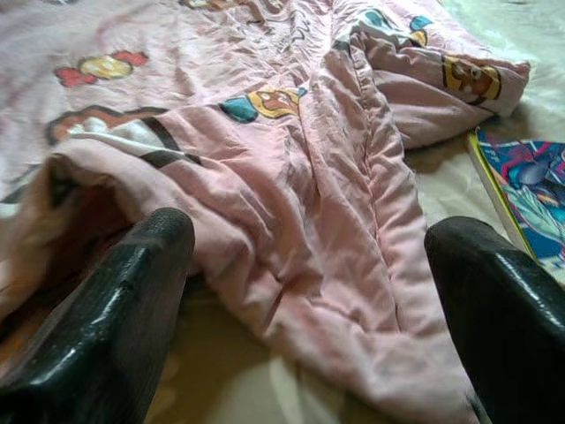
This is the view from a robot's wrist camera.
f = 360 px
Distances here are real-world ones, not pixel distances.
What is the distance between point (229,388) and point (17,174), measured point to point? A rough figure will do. 29 cm.
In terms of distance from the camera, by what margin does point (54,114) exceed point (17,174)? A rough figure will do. 6 cm.
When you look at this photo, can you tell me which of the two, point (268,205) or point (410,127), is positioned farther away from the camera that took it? Point (410,127).
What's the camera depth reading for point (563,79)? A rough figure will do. 52 cm.
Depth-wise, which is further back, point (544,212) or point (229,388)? Point (544,212).
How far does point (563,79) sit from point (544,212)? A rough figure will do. 32 cm.
